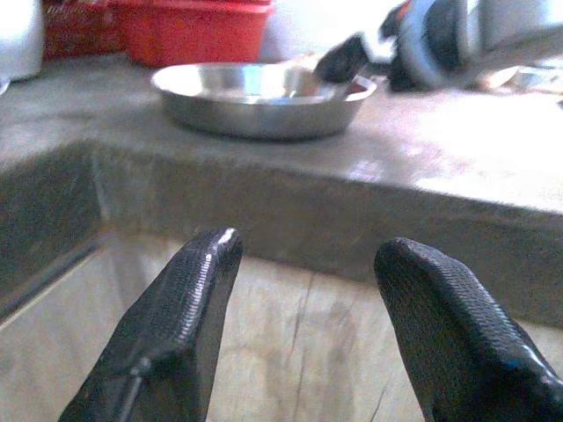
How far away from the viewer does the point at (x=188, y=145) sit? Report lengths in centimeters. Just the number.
24.6
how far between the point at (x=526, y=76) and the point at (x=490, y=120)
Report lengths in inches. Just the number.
10.3
